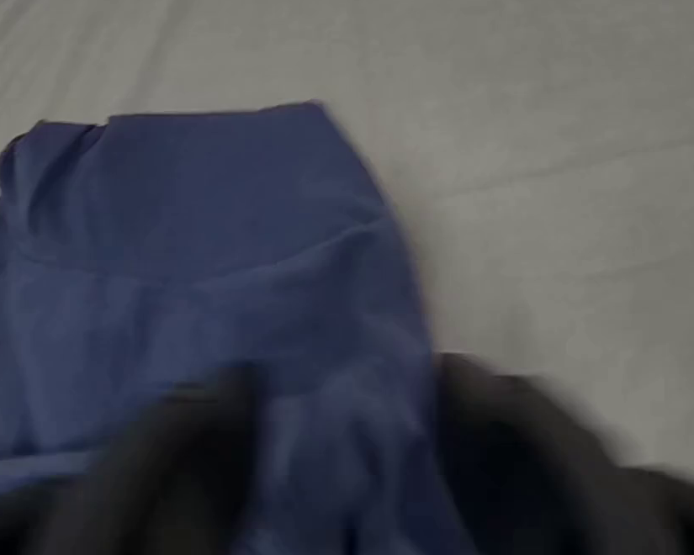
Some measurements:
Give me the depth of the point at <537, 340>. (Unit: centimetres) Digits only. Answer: 18.9
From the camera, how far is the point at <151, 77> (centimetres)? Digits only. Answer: 29.3
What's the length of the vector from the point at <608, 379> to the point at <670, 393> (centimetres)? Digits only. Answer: 2.9
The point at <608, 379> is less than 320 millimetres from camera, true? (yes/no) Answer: yes
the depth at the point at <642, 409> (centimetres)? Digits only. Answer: 17.0
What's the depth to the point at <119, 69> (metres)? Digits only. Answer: 0.304
